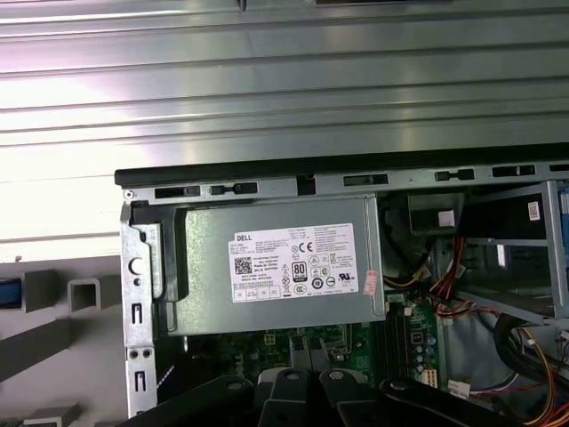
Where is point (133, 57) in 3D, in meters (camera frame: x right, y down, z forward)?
(-0.161, -0.176, 0.378)

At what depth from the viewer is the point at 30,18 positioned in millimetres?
379

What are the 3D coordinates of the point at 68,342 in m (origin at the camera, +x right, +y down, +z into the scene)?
(-0.218, 0.124, 0.355)

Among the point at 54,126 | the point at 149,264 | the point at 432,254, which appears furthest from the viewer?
the point at 54,126

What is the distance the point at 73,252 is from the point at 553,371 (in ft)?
1.562

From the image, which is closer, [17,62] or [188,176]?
[188,176]

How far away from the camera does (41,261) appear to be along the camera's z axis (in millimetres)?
365

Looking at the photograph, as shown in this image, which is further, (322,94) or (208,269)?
(322,94)

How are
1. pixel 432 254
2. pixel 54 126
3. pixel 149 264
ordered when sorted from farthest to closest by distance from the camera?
pixel 54 126 → pixel 432 254 → pixel 149 264

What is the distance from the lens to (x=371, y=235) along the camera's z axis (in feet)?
0.713

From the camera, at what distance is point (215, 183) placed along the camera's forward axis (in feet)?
0.680

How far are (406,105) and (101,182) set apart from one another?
1.104ft

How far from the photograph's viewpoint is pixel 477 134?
37.7 cm

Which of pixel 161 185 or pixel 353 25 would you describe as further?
pixel 353 25

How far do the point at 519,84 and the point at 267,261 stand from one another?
36.0 centimetres

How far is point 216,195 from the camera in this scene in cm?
20.7

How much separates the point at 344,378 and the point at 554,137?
409 mm

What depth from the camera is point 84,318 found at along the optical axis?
1.184ft

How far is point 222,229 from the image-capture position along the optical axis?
8.48 inches

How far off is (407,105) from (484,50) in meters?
0.108

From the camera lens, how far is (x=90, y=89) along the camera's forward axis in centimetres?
37.6

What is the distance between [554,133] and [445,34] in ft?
0.525

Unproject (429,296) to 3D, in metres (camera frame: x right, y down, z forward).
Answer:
(0.137, 0.071, 0.326)
